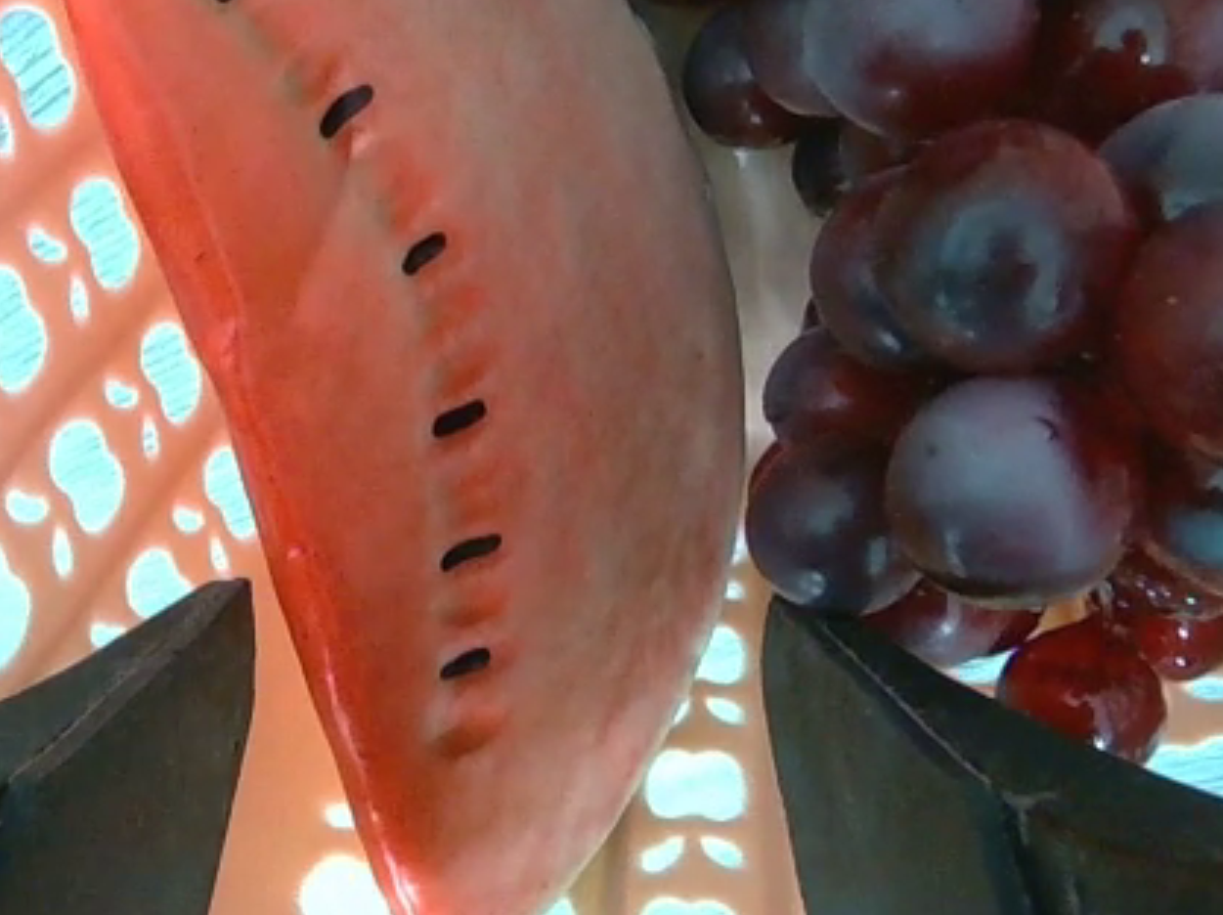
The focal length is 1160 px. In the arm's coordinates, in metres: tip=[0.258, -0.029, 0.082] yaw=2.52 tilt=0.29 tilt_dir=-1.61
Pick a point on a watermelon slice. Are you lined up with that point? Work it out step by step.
Watermelon slice: pixel (409, 165)
Where the gripper would land: (504, 602)
Error right in the image ≈ -0.009 m
Error up in the image ≈ 0.059 m
Image right, in the arm's axes = (cos(yaw), sin(yaw)) = (cos(2.52), sin(2.52)) = (-0.813, 0.582)
Image up, in the arm's axes = (-sin(yaw), cos(yaw)) = (-0.582, -0.813)
Move = error right · image right + error up · image up = -0.009 · (-0.813, 0.582) + 0.059 · (-0.582, -0.813) = (-0.027, -0.053) m
Goal = tip + move = (0.258, -0.029) + (-0.027, -0.053) = (0.231, -0.082) m
Length of the move = √((-0.027)² + (-0.053)²) = 0.059 m
Lined up (within 0.02 m)? 0.059 ≥ 0.02, so no
